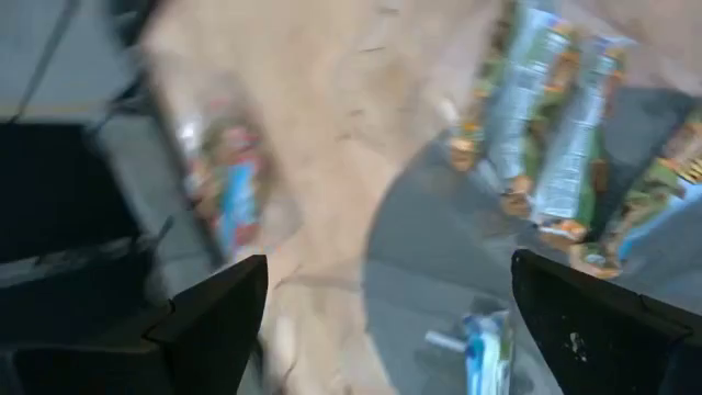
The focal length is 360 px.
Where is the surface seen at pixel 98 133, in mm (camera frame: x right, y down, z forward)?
(-1534, -410, 2110)

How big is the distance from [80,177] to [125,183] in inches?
8.58

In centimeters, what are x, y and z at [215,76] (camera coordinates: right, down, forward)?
(-17.5, -15.9, 44.8)

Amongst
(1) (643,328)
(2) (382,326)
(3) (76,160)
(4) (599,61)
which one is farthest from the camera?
(3) (76,160)

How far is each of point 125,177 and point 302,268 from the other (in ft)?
6.947

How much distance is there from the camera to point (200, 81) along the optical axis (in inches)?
18.23

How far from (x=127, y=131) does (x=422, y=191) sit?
2183mm

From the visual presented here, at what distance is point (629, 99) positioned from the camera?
241 mm

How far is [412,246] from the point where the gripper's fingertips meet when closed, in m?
0.237

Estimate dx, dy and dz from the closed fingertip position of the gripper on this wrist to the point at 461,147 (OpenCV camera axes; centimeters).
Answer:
(7.9, -6.4, 18.7)

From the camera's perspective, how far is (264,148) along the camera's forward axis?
0.423 metres

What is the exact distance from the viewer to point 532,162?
26.4 centimetres

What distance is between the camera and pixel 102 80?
6.487ft

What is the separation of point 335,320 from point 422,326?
0.108 metres

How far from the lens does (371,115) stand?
346 millimetres

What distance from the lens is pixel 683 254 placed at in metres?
0.238

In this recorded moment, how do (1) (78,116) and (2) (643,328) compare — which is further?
(1) (78,116)

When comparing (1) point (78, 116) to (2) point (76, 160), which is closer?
(2) point (76, 160)

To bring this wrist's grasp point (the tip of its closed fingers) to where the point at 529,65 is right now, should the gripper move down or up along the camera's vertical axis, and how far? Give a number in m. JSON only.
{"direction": "up", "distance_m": 0.115}

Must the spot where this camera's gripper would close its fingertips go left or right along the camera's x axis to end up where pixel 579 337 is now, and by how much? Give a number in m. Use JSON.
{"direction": "right", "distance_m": 0.040}

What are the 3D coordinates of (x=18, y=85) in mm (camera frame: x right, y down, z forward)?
(-2388, -829, 2505)

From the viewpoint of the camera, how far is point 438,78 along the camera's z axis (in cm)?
30.8

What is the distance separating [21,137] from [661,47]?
2.510m

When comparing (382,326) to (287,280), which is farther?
(287,280)

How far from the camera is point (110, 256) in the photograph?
187.6 cm

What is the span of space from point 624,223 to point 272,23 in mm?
380

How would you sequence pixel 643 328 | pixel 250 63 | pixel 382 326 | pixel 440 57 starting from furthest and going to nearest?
pixel 250 63 → pixel 382 326 → pixel 440 57 → pixel 643 328
